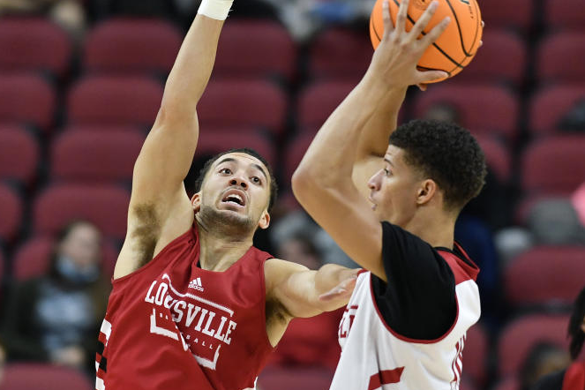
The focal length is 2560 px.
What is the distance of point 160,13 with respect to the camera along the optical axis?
67.8 ft

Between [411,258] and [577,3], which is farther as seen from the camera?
[577,3]

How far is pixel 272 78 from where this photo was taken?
19724 millimetres

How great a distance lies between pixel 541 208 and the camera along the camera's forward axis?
17.1 metres

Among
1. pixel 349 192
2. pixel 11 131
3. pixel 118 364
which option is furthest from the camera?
pixel 11 131

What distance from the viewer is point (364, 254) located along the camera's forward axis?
7648 mm

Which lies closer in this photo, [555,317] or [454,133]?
[454,133]

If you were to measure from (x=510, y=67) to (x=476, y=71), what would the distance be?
27cm

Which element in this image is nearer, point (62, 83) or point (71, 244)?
point (71, 244)

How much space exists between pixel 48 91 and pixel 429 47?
1171 cm

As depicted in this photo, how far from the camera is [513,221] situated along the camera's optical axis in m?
18.0

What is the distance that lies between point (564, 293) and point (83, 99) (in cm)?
483

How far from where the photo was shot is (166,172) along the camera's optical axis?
9507 millimetres

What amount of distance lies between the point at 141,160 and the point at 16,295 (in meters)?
7.17

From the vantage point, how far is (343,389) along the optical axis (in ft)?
27.1

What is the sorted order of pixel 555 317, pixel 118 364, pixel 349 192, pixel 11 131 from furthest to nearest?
1. pixel 11 131
2. pixel 555 317
3. pixel 118 364
4. pixel 349 192

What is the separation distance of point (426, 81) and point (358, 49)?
467 inches

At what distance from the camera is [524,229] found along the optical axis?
1770cm

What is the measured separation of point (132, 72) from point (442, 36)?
11.9 meters

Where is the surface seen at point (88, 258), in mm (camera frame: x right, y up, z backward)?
(-1307, -410, -16441)

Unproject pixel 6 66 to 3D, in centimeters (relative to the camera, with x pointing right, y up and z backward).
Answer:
(-229, 103, -2050)

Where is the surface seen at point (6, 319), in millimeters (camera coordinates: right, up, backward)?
(-1856, -811, -16649)

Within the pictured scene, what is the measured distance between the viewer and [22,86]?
19.8 metres
